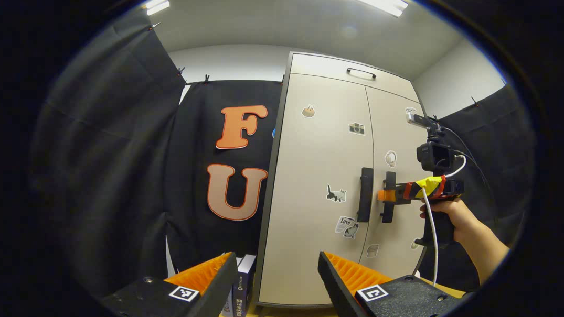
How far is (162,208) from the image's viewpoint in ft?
2.28

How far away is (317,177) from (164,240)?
2.843 feet

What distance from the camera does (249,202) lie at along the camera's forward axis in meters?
0.80

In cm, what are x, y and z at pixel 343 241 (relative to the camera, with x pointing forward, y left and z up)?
(35.3, -15.8, -23.3)

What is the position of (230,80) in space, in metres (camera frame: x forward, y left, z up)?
(1.001, 0.349, 0.612)

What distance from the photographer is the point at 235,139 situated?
0.87m

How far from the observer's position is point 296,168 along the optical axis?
15.95 inches

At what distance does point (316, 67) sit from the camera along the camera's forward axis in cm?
50.4

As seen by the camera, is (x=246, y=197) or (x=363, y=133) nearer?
(x=363, y=133)

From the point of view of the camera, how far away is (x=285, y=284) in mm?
321

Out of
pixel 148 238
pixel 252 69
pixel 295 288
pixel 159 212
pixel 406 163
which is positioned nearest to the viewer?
pixel 295 288

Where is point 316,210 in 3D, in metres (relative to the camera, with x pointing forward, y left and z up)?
(0.377, -0.084, -0.141)

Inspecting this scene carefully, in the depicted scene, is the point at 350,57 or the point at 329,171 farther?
the point at 350,57

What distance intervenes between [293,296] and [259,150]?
0.74 m

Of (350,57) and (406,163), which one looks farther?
(350,57)

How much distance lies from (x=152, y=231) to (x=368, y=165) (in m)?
0.97

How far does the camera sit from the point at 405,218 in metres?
0.36

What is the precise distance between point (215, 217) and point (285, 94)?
758mm

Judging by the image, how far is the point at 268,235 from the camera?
1.186 feet

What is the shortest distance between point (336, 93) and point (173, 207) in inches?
37.79

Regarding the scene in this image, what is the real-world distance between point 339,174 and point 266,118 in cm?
62.5

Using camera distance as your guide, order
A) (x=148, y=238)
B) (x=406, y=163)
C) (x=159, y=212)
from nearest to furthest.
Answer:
(x=406, y=163) → (x=148, y=238) → (x=159, y=212)

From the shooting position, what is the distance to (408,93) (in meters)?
0.47
